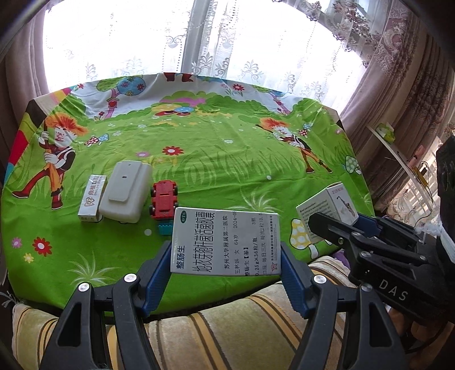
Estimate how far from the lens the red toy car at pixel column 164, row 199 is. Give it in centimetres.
21.3
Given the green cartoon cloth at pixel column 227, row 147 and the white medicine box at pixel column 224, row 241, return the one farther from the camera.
green cartoon cloth
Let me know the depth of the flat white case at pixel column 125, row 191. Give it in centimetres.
20.0
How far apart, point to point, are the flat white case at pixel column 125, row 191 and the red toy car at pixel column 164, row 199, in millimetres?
54
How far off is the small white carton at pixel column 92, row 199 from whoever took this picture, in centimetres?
19.6
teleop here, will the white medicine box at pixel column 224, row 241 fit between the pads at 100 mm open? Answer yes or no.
Yes
